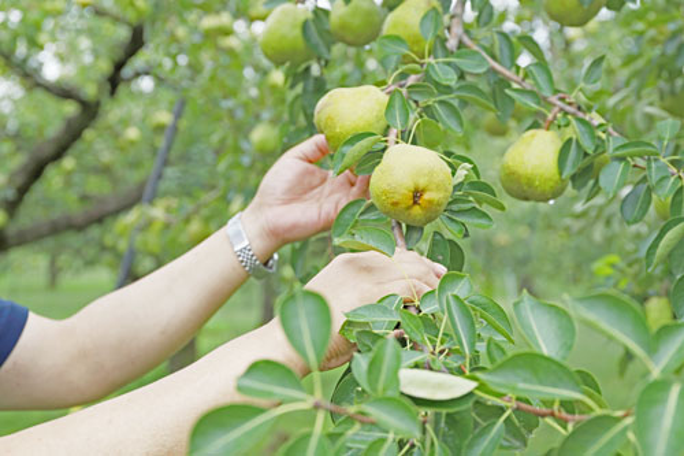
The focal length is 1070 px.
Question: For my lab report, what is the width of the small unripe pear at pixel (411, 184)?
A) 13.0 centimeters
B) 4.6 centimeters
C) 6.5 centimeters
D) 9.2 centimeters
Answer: C) 6.5 centimeters

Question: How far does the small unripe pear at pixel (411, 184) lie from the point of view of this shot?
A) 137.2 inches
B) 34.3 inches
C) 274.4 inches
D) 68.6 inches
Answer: B) 34.3 inches

